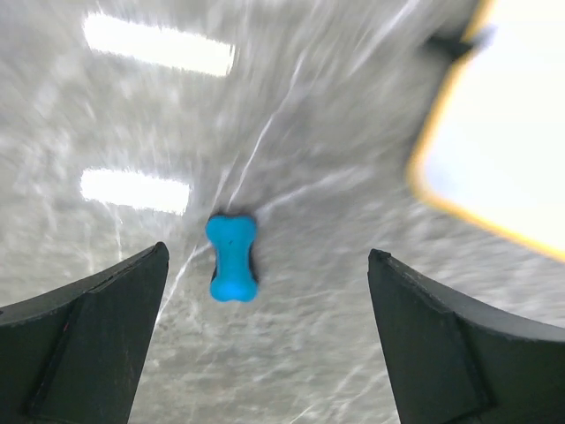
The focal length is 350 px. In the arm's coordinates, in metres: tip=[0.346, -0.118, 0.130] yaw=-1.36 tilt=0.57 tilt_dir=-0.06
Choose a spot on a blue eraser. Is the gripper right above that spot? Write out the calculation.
Blue eraser: at (232, 234)
Where the gripper would land: (247, 183)
Offset right in the picture: about -0.013 m
Offset up in the picture: about -0.033 m
Picture right, in the arm's axes = (cos(yaw), sin(yaw)) = (cos(-1.36), sin(-1.36)) = (0.209, -0.978)
Picture up, in the arm's axes = (-sin(yaw), cos(yaw)) = (0.978, 0.209)
Move = offset right * picture right + offset up * picture up = -0.013 * (0.209, -0.978) + (-0.033) * (0.978, 0.209) = (-0.035, 0.006) m
Goal = tip + move = (0.346, -0.118) + (-0.035, 0.006) = (0.311, -0.112) m
Distance to move = sqrt((-0.035)^2 + 0.006^2) = 0.036 m
Lined up (within 0.02 m)? 0.036 >= 0.02, so no
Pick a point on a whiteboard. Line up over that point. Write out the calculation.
Whiteboard: at (479, 112)
Where the gripper would land: (247, 183)
Offset right in the picture: about 0.184 m
Offset up in the picture: about 0.054 m
Picture right, in the arm's axes = (cos(yaw), sin(yaw)) = (cos(-1.36), sin(-1.36)) = (0.209, -0.978)
Picture up, in the arm's axes = (-sin(yaw), cos(yaw)) = (0.978, 0.209)
Move = offset right * picture right + offset up * picture up = 0.184 * (0.209, -0.978) + 0.054 * (0.978, 0.209) = (0.091, -0.169) m
Goal = tip + move = (0.346, -0.118) + (0.091, -0.169) = (0.437, -0.287) m
Distance to move = sqrt(0.091^2 + (-0.169)^2) = 0.192 m
Already lined up (within 0.02 m)? 0.192 >= 0.02, so no
